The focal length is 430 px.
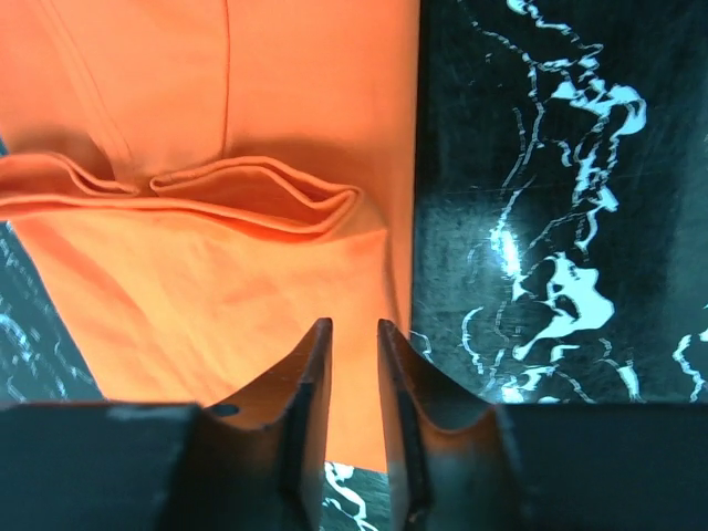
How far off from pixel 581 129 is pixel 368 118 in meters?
0.078

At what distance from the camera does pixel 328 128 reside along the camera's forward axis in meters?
0.180

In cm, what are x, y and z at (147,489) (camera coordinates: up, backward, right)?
(-1.7, -3.4, -1.7)

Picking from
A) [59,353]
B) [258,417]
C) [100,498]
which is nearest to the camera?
[100,498]

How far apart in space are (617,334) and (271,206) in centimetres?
16.2

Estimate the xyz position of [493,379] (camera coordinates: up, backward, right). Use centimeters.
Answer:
(-5.6, -21.9, 6.9)

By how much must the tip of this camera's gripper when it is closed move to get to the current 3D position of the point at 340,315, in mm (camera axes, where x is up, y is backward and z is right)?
(-3, -68, -7)

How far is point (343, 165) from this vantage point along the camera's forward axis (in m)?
0.184

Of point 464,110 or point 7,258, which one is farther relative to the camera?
point 7,258

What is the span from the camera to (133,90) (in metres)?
0.200

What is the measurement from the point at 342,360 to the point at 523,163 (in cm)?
13.2

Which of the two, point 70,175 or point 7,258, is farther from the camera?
point 7,258

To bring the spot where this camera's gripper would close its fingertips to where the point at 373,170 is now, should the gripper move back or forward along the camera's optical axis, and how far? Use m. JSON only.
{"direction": "forward", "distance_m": 0.032}

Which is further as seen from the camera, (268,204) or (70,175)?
(70,175)

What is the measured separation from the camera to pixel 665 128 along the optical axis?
0.473 ft

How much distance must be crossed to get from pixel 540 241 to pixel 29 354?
1.335 ft

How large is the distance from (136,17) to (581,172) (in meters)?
0.192

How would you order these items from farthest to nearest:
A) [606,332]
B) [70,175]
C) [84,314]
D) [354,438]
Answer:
1. [84,314]
2. [354,438]
3. [70,175]
4. [606,332]

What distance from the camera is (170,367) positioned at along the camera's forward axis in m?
0.283

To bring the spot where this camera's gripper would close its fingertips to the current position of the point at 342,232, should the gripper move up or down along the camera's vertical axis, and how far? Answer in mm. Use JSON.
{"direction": "up", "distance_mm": 36}

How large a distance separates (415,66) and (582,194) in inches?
3.10

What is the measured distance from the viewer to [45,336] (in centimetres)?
34.0

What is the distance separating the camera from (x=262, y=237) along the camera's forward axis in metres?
0.198

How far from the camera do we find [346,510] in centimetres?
32.4

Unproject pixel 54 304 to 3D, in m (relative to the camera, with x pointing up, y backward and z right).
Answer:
(-0.023, -0.291, -0.206)

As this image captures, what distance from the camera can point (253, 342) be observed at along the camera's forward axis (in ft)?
0.806

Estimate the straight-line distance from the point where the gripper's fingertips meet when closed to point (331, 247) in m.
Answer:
0.058
